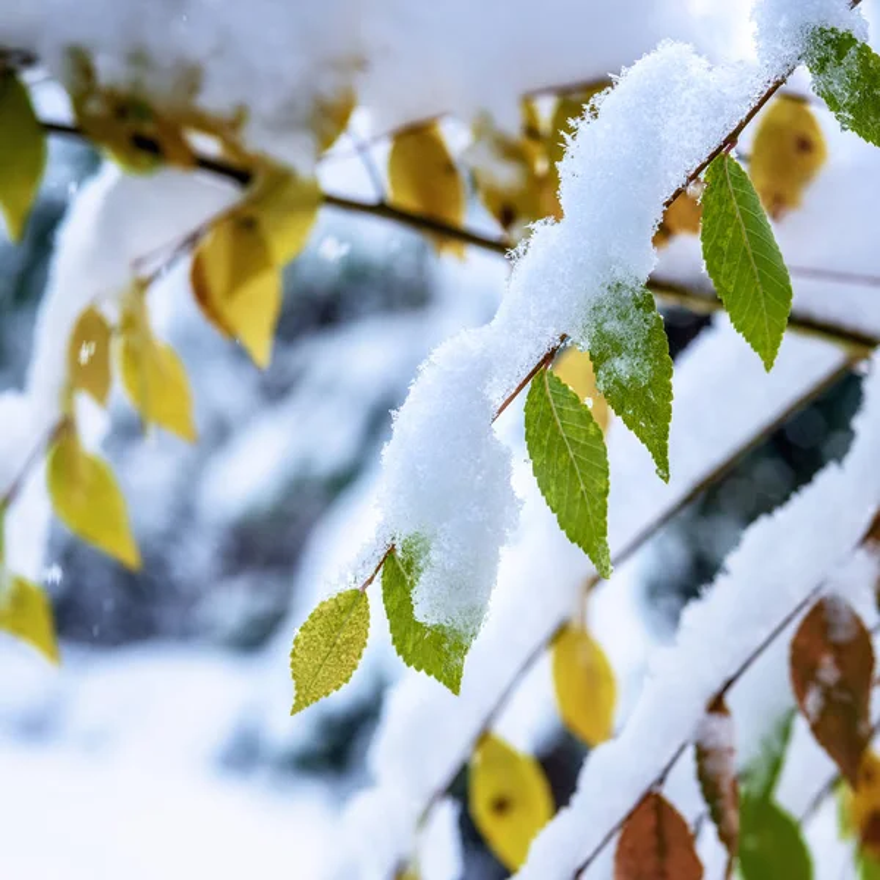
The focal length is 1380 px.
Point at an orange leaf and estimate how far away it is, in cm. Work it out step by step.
Location: (835, 681)
Edge pixels: (826, 597), (851, 782)
Size in the image = sqrt((851 - 826)**2 + (782 - 597)**2) = 187 px
Actual size ~ 5.4 cm
Distance from the camera = focal length * actual size / size in the image = 1380 * 5.4 / 187 = 39.9 cm
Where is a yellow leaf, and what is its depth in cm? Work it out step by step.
Location: (239, 283)
Edge pixels: (223, 219), (260, 365)
Size in the image = sqrt((260 - 223)**2 + (365 - 219)**2) = 151 px
Actual size ~ 5.8 cm
Distance from the camera = focal length * actual size / size in the image = 1380 * 5.8 / 151 = 53.0 cm
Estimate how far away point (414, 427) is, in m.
0.283
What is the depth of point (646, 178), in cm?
27.2
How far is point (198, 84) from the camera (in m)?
0.534
